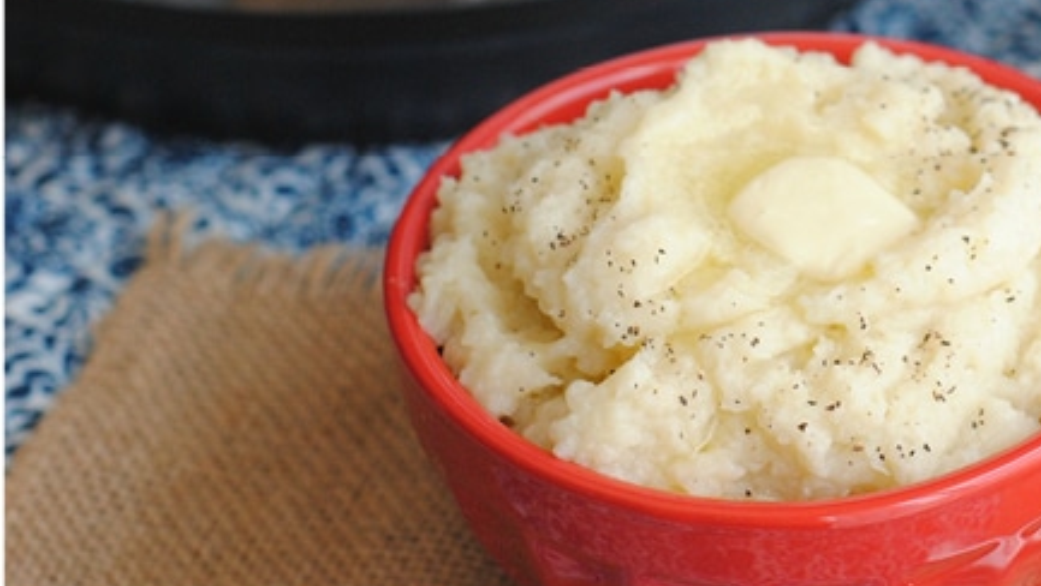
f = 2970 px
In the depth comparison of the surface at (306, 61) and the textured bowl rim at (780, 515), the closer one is the textured bowl rim at (780, 515).
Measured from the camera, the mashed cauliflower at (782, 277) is 17.7in away.
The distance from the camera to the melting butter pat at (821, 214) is 17.9in.
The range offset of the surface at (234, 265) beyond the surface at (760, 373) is 5.4in.
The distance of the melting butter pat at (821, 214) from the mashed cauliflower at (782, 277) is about 0.5in.
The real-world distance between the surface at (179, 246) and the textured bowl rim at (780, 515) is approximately 7.7in.
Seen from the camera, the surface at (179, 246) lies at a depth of 22.8in.
